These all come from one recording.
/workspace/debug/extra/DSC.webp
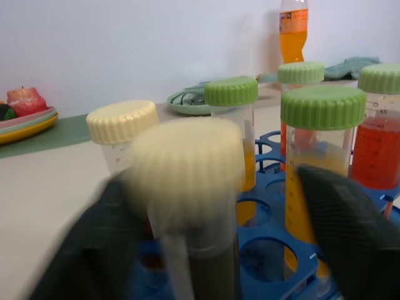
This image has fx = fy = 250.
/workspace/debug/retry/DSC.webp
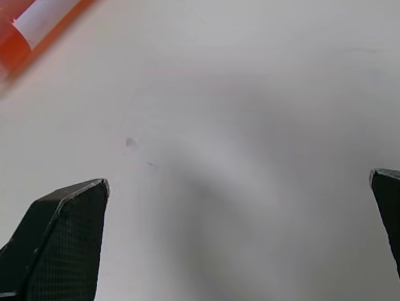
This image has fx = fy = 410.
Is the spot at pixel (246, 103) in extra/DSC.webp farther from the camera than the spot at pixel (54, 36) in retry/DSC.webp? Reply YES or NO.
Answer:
NO
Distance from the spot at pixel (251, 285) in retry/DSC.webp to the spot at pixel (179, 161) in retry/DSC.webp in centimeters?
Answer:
5.5 centimetres
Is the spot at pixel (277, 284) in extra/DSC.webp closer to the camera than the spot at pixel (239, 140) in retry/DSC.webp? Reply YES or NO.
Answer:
YES
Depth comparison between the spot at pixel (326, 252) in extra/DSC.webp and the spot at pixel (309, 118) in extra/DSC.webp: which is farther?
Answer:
the spot at pixel (309, 118) in extra/DSC.webp
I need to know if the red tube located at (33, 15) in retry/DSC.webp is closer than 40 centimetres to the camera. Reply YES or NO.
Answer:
YES
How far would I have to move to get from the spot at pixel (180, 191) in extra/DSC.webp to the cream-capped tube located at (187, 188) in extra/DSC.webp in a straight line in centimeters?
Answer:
0.2 centimetres
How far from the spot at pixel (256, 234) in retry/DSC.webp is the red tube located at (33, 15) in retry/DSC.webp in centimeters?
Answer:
13.3 centimetres
